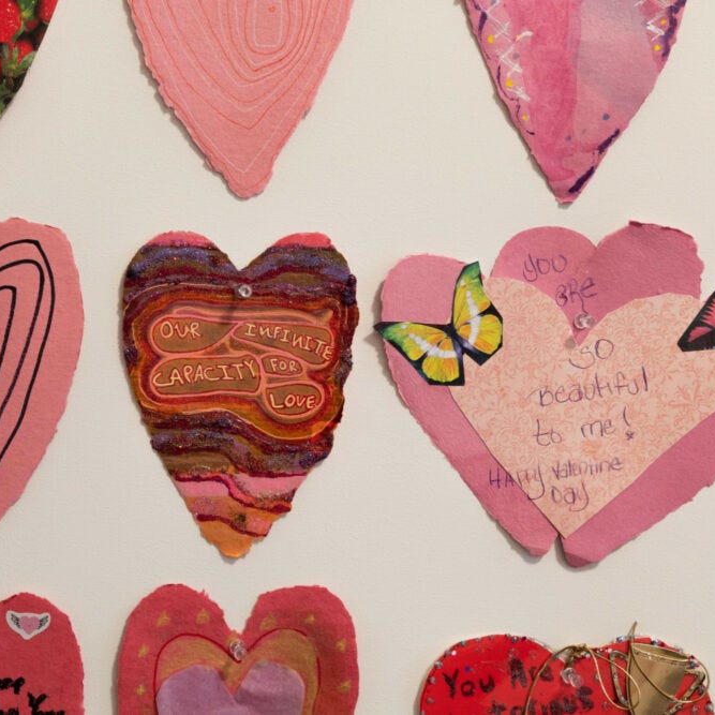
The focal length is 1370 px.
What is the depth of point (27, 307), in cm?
59.9
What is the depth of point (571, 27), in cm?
62.0
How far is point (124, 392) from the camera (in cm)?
60.6
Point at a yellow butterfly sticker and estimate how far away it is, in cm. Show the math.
Position in the image: (452, 337)
Edge pixels: (411, 362), (492, 303)
Apparent span = sqrt((492 - 411)^2 + (362 - 303)^2) = 100 px
Actual span ≈ 4.6 cm
Depth = focal length * actual span / apparent span = 1370 * 4.6 / 100 = 63.0 cm
